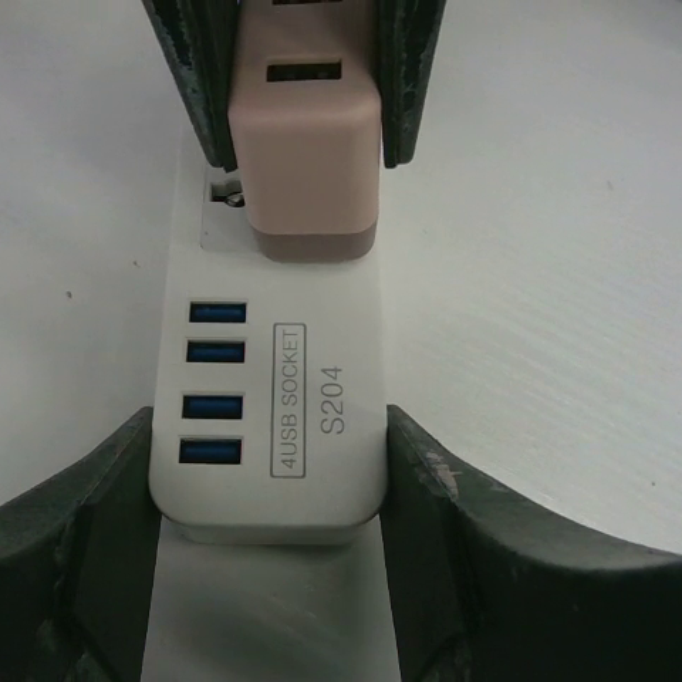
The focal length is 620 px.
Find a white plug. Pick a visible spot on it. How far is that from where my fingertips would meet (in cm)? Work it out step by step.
Where the fingertips would meet: at (272, 419), depth ≈ 14.9 cm
White plug: at (269, 469), depth ≈ 12.2 cm
Ahead = object depth − fingertip depth = 12.2 − 14.9 = -2.7 cm
Right of the fingertips ≈ 0.0 cm
Down from the fingertips ≈ 0.7 cm
Total distance = √(ahead² + right² + down²) = √((-2.7)² + 0.0² + 0.7²) = 2.8 cm
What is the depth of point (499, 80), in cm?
20.0
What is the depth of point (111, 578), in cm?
9.6
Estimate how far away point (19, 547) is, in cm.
7.0
